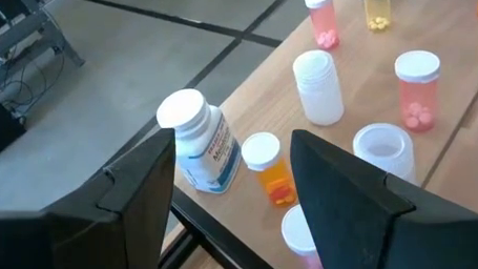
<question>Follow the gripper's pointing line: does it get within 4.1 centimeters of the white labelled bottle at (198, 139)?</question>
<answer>No</answer>
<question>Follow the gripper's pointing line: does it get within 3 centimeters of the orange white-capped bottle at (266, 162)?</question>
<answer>No</answer>
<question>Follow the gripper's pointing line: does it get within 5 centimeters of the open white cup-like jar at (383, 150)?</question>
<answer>No</answer>
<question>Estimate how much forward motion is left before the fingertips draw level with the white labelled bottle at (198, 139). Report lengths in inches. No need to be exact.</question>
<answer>5 inches</answer>
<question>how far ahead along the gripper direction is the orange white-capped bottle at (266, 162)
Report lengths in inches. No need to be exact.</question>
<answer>4 inches</answer>
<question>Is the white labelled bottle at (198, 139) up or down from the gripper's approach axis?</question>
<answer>Down</answer>
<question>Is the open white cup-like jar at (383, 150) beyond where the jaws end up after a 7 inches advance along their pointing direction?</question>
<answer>No</answer>
